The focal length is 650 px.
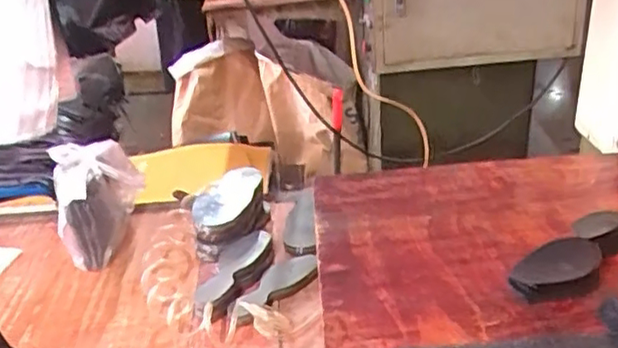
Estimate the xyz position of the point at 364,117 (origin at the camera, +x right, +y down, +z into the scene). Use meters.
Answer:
(0.218, -0.221, 2.521)

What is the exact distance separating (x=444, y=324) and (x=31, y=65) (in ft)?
2.30

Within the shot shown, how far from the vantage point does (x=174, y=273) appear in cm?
113.5

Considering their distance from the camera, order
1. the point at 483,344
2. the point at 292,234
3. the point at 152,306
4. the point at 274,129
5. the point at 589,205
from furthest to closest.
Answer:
the point at 274,129 > the point at 292,234 > the point at 152,306 > the point at 589,205 > the point at 483,344

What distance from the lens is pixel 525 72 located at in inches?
76.19

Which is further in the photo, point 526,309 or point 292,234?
point 292,234

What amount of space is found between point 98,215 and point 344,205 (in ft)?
1.58

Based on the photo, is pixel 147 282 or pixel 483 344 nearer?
pixel 483 344

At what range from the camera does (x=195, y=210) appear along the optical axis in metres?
1.23

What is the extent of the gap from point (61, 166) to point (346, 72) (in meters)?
1.49

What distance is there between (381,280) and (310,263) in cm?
35.5

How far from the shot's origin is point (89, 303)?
117.7 centimetres

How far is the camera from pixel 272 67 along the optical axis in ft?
8.75

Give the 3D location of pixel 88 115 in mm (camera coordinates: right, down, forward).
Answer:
(-874, -231, 2558)

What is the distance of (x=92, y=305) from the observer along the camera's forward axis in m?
1.18

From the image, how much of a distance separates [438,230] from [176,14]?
2.21 meters

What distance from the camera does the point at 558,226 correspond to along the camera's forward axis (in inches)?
31.70

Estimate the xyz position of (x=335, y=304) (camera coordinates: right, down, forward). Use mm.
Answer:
(29, 146, 723)

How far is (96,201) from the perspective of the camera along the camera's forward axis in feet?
3.77

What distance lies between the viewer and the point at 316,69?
2.59m

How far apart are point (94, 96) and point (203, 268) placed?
5.581 feet

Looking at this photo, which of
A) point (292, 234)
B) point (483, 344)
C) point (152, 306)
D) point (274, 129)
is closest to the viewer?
point (483, 344)

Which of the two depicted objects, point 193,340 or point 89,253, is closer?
point 193,340
